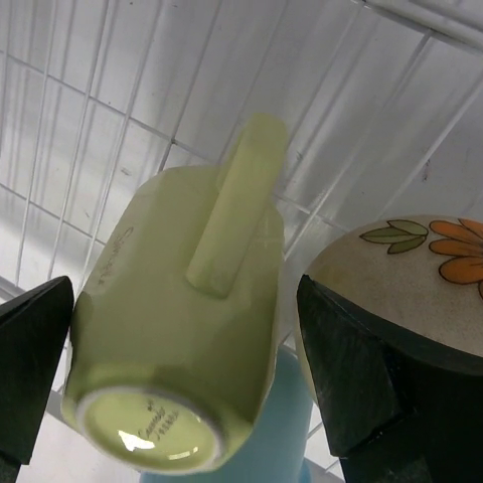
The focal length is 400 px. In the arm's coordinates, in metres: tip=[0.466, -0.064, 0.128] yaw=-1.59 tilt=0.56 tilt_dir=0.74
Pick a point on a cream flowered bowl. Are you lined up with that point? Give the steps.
Cream flowered bowl: pixel (416, 266)
Going straight down, the gripper lands at: (183, 288)
Gap right in the image: about 0.079 m
Gap up in the image: about 0.008 m
Image right, in the arm's axes = (cos(yaw), sin(yaw)) = (cos(-1.59), sin(-1.59)) = (-0.019, -1.000)
Image up, in the arm's axes = (-sin(yaw), cos(yaw)) = (1.000, -0.019)
Move = gap right * image right + gap up * image up = 0.079 * (-0.019, -1.000) + 0.008 * (1.000, -0.019) = (0.006, -0.079) m
Goal = tip + move = (0.466, -0.064) + (0.006, -0.079) = (0.472, -0.143) m
Distance to move = sqrt(0.006^2 + (-0.079)^2) = 0.079 m
Lined up (within 0.02 m)? 0.079 >= 0.02, so no
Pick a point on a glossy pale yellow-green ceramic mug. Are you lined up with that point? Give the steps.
Glossy pale yellow-green ceramic mug: pixel (189, 303)
Going straight down, the gripper lands at: (183, 288)
Gap right in the image: about 0.015 m
Gap up in the image: about 0.015 m (measured in the arm's xy plane; from this camera angle, the point appears below the landing spot)
Image right, in the arm's axes = (cos(yaw), sin(yaw)) = (cos(-1.59), sin(-1.59)) = (-0.019, -1.000)
Image up, in the arm's axes = (-sin(yaw), cos(yaw)) = (1.000, -0.019)
Move = gap right * image right + gap up * image up = 0.015 * (-0.019, -1.000) + 0.015 * (1.000, -0.019) = (0.015, -0.015) m
Goal = tip + move = (0.466, -0.064) + (0.015, -0.015) = (0.481, -0.079) m
Distance to move = sqrt(0.015^2 + (-0.015)^2) = 0.021 m
Lined up (within 0.02 m)? 0.021 >= 0.02, so no
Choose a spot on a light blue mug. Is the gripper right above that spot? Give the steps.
Light blue mug: pixel (285, 424)
Going straight down, the gripper lands at: (183, 288)
Gap right in the image: about 0.041 m
Gap up in the image: about -0.090 m
Image right, in the arm's axes = (cos(yaw), sin(yaw)) = (cos(-1.59), sin(-1.59)) = (-0.019, -1.000)
Image up, in the arm's axes = (-sin(yaw), cos(yaw)) = (1.000, -0.019)
Move = gap right * image right + gap up * image up = 0.041 * (-0.019, -1.000) + (-0.090) * (1.000, -0.019) = (-0.091, -0.039) m
Goal = tip + move = (0.466, -0.064) + (-0.091, -0.039) = (0.375, -0.103) m
Distance to move = sqrt((-0.091)^2 + (-0.039)^2) = 0.099 m
Lined up (within 0.02 m)? 0.099 >= 0.02, so no
